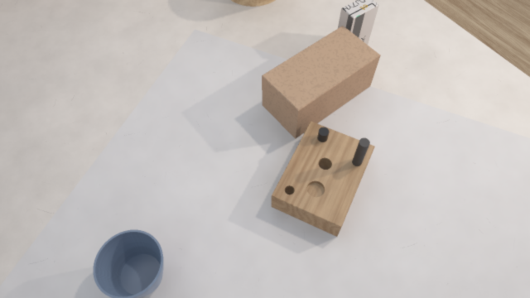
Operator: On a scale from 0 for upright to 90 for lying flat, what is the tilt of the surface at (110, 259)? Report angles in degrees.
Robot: 13
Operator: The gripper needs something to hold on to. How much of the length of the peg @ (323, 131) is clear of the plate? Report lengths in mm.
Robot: 13
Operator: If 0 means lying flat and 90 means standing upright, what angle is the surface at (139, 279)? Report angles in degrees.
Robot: 0
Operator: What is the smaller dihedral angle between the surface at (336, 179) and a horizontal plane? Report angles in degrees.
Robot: 0
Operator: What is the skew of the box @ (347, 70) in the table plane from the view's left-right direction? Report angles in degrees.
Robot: 39
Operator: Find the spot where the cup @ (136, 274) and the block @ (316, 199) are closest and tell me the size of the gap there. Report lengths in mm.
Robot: 110
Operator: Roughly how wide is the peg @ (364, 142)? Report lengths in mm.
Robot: 10
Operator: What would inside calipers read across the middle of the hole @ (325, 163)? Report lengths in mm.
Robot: 14
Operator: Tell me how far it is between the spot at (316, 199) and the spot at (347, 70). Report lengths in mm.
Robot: 143
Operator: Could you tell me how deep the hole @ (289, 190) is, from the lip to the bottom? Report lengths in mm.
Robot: 19
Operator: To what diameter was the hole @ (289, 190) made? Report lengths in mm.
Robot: 10
